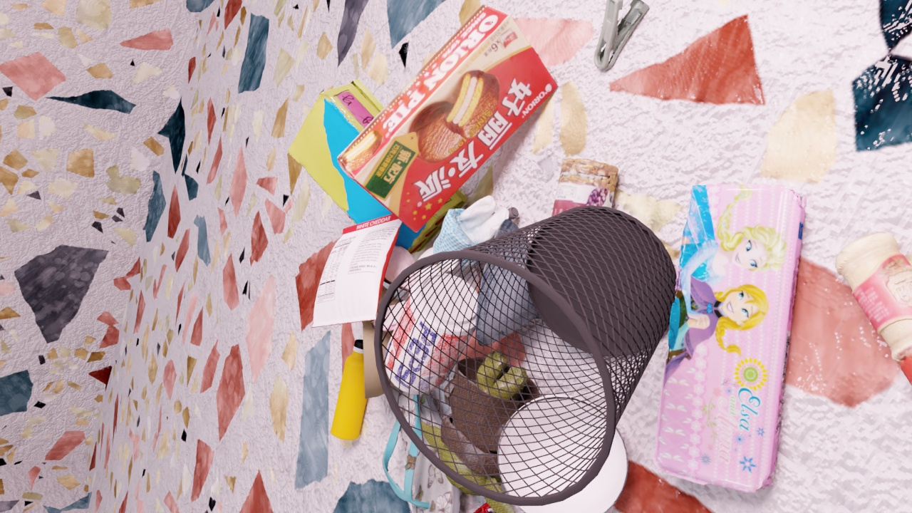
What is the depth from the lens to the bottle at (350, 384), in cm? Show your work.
Edge pixels: (362, 341), (342, 440)
Actual size across the view ≈ 14.9 cm
Apparent size = √((362 - 342)² + (440 - 341)²) = 101 px
Focal length ≈ 650 px
Depth = focal length · actual size / apparent size = 650 · 14.9 / 101 = 95.9 cm
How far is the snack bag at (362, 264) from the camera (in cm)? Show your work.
Edge pixels: (399, 219), (313, 326)
Actual size across the view ≈ 16.8 cm
Apparent size = √((399 - 313)² + (326 - 219)²) = 137 px
Depth = focal length · actual size / apparent size = 650 · 16.8 / 137 = 79.7 cm
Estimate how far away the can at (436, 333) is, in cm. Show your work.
Edge pixels: (461, 277), (393, 384)
Actual size across the view ≈ 13.9 cm
Apparent size = √((461 - 393)² + (384 - 277)²) = 127 px
Depth = focal length · actual size / apparent size = 650 · 13.9 / 127 = 71.1 cm
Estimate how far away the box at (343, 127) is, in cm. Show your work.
Edge pixels: (314, 102), (437, 231)
Actual size across the view ≈ 23.4 cm
Apparent size = √((437 - 314)² + (231 - 102)²) = 178 px
Depth = focal length · actual size / apparent size = 650 · 23.4 / 178 = 85.4 cm
